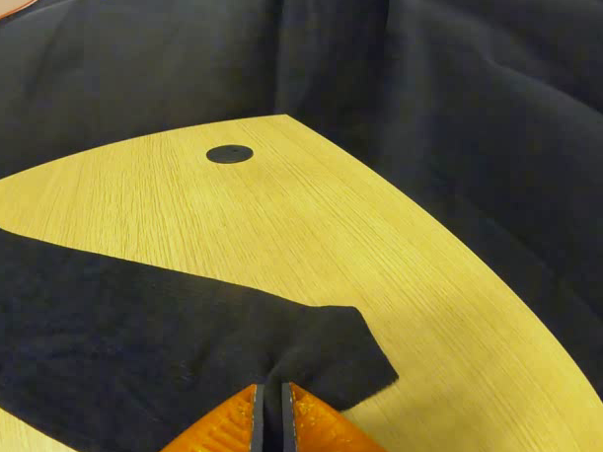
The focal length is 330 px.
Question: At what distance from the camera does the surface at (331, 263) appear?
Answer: It's 0.232 meters away.

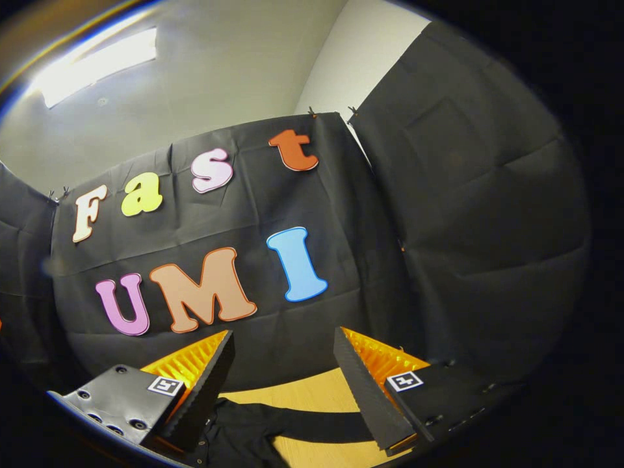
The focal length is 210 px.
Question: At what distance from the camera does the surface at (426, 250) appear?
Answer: It's 0.834 meters away.

